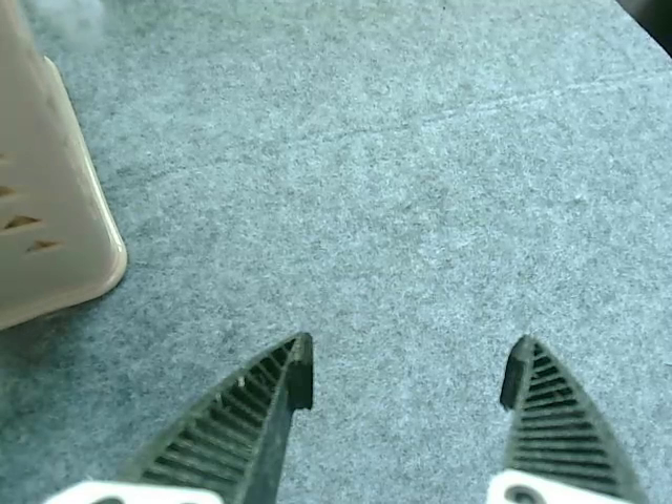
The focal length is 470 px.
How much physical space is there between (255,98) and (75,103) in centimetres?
9.0

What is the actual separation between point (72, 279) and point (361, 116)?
0.17m

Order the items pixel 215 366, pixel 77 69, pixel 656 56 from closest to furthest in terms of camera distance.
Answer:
pixel 215 366
pixel 77 69
pixel 656 56

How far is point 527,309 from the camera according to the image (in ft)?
0.80

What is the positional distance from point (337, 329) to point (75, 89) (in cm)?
18.0

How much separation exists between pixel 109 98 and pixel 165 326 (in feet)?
0.42

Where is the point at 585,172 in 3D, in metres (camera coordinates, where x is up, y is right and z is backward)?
(0.050, 0.149, -0.299)

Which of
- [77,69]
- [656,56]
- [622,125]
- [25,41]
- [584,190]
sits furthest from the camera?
[656,56]

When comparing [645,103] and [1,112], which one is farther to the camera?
[645,103]

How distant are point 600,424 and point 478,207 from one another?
19.0 centimetres

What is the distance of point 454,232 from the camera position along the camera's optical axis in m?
0.26

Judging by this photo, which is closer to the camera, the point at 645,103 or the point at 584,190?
the point at 584,190

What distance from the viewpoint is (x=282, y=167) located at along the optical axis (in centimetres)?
24.9

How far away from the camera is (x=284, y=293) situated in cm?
21.8

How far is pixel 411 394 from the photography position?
211mm

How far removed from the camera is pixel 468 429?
0.21 m

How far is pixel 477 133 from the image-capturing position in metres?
0.29

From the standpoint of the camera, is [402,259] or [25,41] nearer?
[25,41]

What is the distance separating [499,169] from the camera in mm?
284

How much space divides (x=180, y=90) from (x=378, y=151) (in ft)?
0.37

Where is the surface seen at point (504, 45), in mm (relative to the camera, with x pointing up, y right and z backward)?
(148, 112, -339)

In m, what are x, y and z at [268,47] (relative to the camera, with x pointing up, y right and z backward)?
(0.123, -0.047, -0.285)

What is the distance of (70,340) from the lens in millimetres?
190
